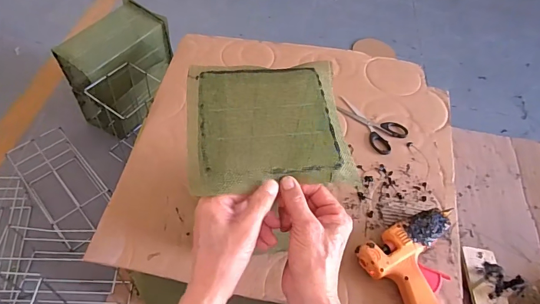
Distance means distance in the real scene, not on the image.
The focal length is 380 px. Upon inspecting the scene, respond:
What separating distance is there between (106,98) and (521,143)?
1216 mm

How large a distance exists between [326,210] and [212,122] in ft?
0.492

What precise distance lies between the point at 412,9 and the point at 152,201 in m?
1.461

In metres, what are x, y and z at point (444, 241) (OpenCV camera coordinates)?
(0.275, 0.141, 0.612)

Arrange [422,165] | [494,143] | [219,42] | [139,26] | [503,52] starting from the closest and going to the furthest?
[422,165] < [219,42] < [139,26] < [494,143] < [503,52]

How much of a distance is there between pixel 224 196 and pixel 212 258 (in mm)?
58

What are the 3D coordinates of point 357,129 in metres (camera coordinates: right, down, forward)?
(0.168, -0.043, 0.730)

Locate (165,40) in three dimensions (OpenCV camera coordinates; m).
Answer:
(-0.287, -0.303, 1.005)

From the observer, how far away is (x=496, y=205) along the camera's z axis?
41.74 inches

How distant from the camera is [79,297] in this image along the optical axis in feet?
2.573

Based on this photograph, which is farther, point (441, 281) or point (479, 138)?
point (479, 138)

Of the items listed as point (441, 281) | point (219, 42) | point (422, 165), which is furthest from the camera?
point (219, 42)

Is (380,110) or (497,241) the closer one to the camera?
(380,110)

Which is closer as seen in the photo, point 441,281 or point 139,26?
point 441,281

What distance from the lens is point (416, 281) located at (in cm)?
54.0

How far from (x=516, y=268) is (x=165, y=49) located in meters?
1.058

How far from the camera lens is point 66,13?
142.4cm

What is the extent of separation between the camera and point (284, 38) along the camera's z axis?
145.6 centimetres

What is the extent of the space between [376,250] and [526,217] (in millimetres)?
722

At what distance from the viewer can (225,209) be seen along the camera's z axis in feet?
1.147

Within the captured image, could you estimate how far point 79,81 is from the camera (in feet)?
3.335

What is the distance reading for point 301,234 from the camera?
35.4 centimetres

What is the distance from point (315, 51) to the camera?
2.786 ft
